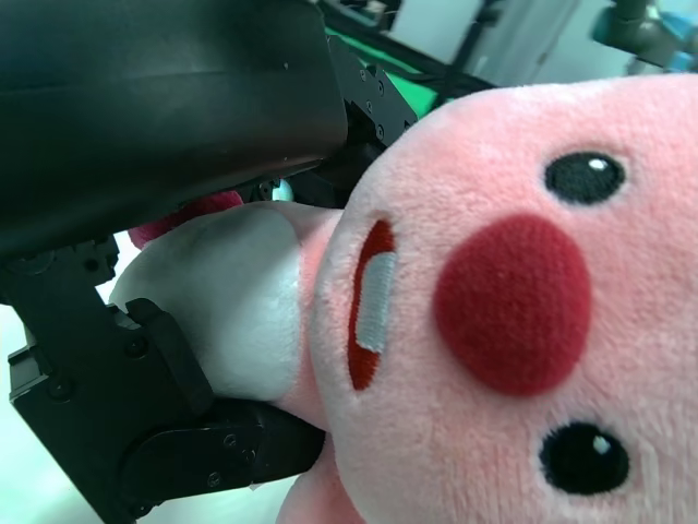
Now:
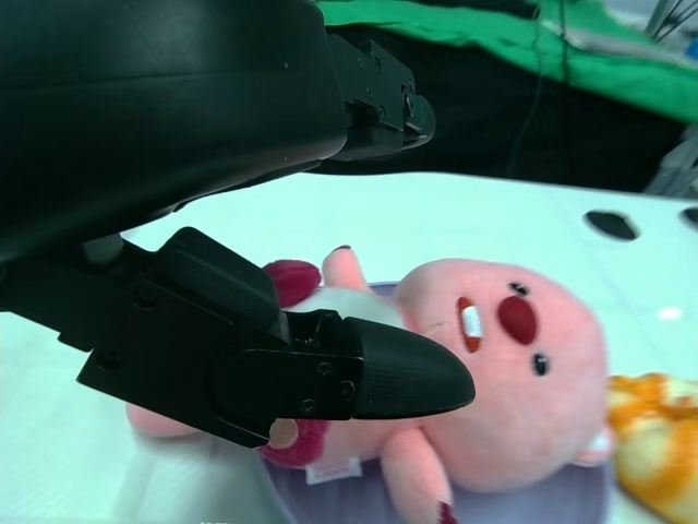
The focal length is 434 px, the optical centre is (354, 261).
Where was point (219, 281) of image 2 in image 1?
on the gripper
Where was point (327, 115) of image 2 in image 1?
on the gripper
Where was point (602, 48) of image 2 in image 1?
out of view
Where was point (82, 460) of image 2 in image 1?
[211, 509]
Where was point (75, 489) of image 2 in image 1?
out of view
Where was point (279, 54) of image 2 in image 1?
on the gripper
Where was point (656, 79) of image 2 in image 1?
out of view
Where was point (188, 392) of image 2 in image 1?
on the gripper
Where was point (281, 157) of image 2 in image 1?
on the gripper
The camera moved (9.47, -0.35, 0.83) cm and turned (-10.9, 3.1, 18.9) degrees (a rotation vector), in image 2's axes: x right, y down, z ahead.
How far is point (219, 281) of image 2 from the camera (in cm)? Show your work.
In image 1: it moves with the camera, so can't triangulate
Estimated depth ≈ 9.9 cm
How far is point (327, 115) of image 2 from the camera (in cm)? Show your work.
In image 1: it moves with the camera, so can't triangulate
Estimated depth ≈ 8.3 cm
